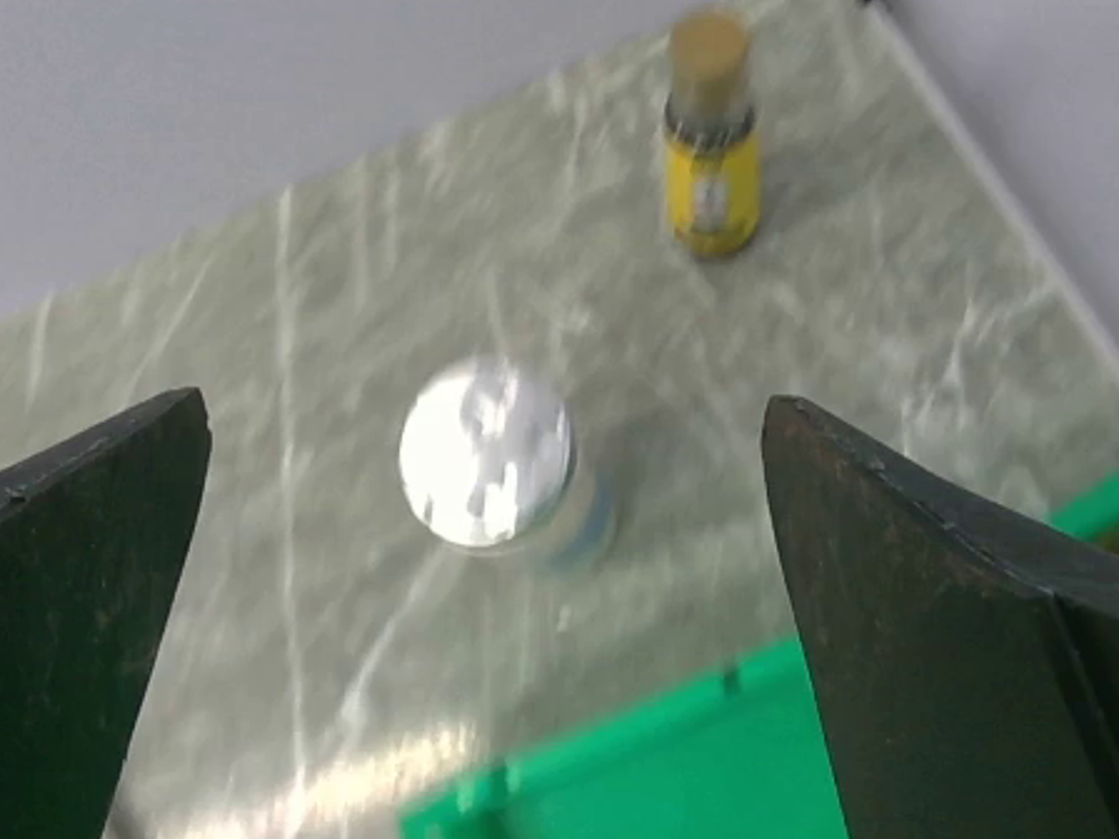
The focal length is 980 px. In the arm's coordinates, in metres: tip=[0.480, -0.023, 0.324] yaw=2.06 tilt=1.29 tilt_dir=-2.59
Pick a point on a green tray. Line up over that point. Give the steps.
Green tray: pixel (698, 795)
Spot straight below the gripper: (659, 616)
Offset right in the picture: about 0.013 m
Offset up in the picture: about -0.070 m
Picture right, in the arm's axes = (cos(yaw), sin(yaw)) = (cos(2.06), sin(2.06)) = (-0.470, 0.883)
Picture up, in the arm's axes = (-sin(yaw), cos(yaw)) = (-0.883, -0.470)
Move = offset right * picture right + offset up * picture up = 0.013 * (-0.470, 0.883) + (-0.070) * (-0.883, -0.470) = (0.056, 0.044) m
Target = tip + move = (0.480, -0.023) + (0.056, 0.044) = (0.536, 0.021) m
Length of the move = sqrt(0.056^2 + 0.044^2) = 0.071 m
Lined up before the move (within 0.02 m)? 0.071 >= 0.02, so no
